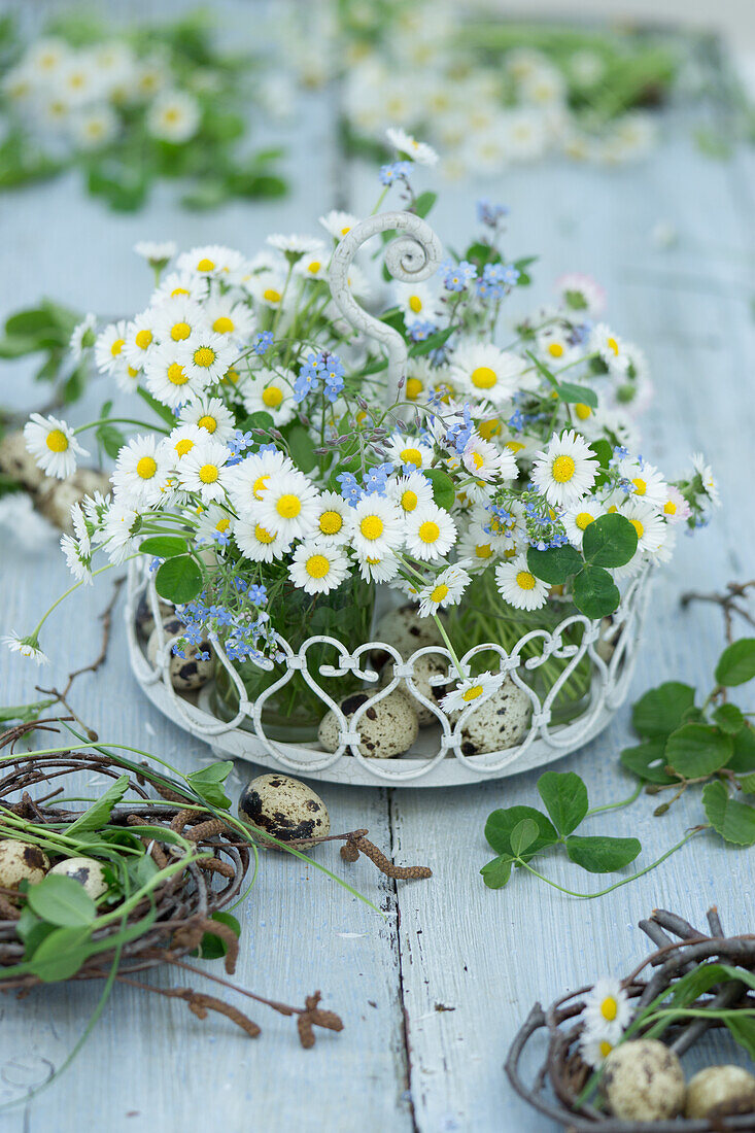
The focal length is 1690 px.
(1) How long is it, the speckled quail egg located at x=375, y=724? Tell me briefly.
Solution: close to 0.033 metres
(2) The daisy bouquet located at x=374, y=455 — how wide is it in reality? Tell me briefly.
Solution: Somewhere near 0.225 metres.
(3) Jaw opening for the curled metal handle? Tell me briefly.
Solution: Approximately 0.032 metres.
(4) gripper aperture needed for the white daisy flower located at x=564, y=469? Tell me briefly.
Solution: Maybe 0.020 metres.
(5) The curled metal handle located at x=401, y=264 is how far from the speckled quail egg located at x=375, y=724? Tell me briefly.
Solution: Estimated: 0.153 metres.
